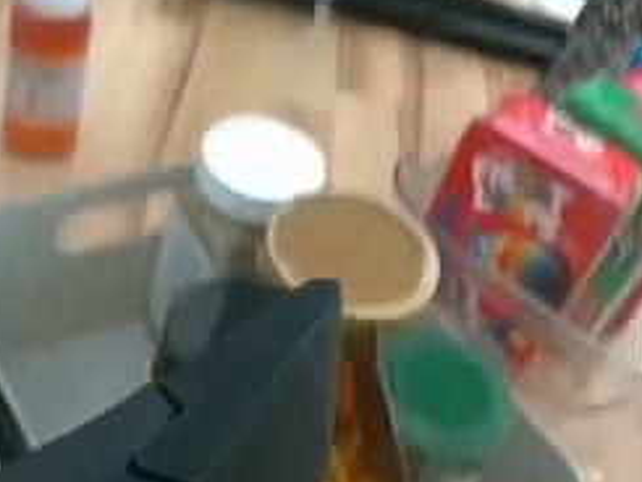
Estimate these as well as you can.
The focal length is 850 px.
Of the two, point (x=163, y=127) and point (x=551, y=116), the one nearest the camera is point (x=551, y=116).
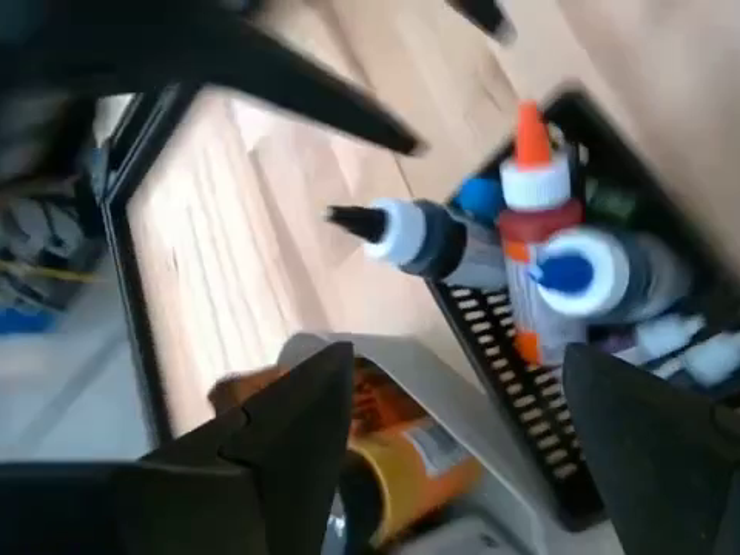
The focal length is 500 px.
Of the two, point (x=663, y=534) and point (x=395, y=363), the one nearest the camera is point (x=663, y=534).
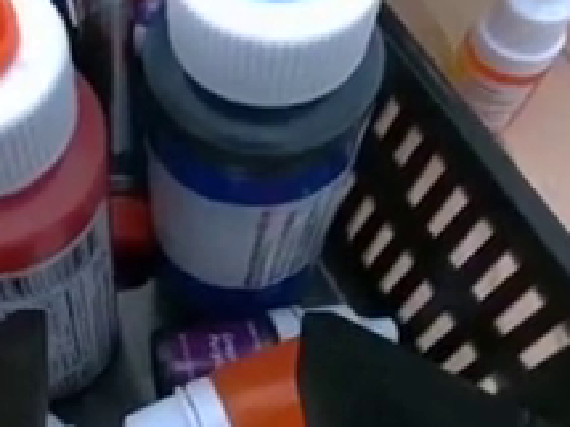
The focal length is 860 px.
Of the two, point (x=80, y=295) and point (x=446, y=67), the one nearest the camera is point (x=80, y=295).
